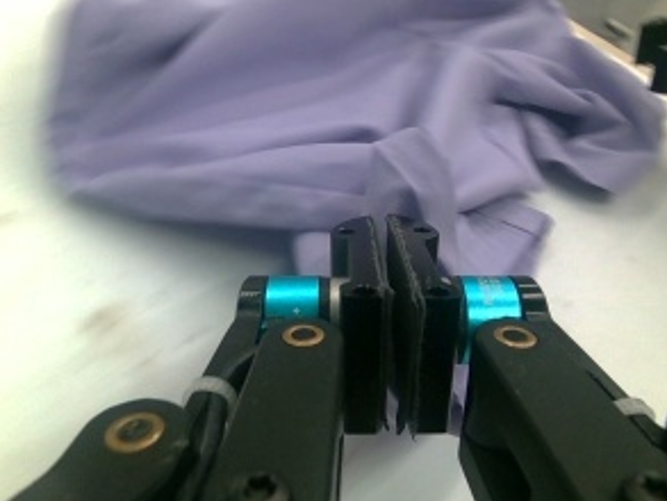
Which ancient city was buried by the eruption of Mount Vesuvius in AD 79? Pompeii was buried by that eruption.
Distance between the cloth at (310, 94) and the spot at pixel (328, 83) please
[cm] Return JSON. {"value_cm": 1.3}
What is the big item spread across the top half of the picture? It is a crumpled piece of fabric.
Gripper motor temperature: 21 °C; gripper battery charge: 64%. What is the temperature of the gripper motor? 21 °C
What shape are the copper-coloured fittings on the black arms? They are round, like small rings.
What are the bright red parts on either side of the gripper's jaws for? Those parts are bright blue, not red; their purpose isn't clear.
